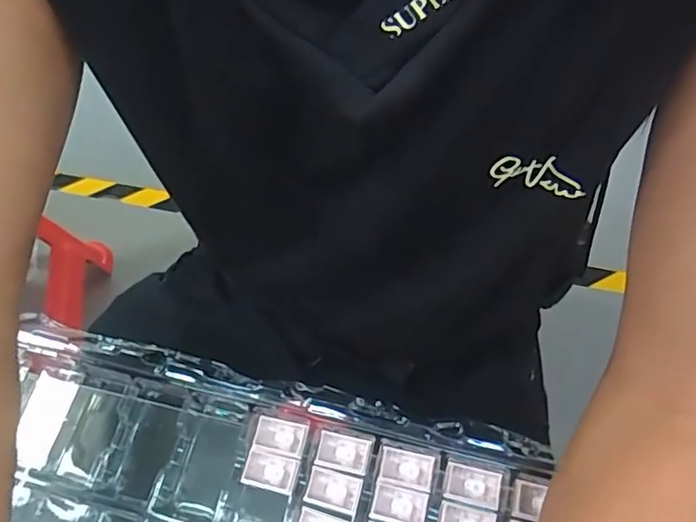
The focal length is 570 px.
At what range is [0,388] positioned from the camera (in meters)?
0.279

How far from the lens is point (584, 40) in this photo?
19.9 centimetres

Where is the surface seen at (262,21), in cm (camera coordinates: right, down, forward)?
(-3.3, -9.4, 22.2)

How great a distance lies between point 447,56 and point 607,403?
0.613 ft

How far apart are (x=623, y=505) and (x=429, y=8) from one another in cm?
22.5

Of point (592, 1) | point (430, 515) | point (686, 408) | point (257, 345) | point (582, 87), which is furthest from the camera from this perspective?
point (257, 345)

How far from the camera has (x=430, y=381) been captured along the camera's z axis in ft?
1.609

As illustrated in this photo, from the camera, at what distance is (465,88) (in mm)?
222

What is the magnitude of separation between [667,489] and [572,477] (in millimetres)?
48

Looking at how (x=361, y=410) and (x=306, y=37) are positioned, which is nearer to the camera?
(x=306, y=37)

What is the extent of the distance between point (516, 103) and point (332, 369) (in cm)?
33.3

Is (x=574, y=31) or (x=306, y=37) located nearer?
(x=574, y=31)

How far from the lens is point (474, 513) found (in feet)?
1.159

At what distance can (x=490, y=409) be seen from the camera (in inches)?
20.02

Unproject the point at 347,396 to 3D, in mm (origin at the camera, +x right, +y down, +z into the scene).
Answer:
(0, 94, 395)

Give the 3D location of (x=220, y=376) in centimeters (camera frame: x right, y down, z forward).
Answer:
(-9.2, 8.3, 40.9)

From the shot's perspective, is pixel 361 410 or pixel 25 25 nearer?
pixel 25 25

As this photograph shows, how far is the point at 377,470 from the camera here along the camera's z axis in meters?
0.360

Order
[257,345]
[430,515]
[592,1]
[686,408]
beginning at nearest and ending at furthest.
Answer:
[592,1], [686,408], [430,515], [257,345]

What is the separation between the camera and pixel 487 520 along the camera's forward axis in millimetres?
350

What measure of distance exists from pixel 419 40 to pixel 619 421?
19.7 cm

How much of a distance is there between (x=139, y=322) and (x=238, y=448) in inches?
8.85

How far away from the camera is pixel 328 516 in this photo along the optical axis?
357 mm
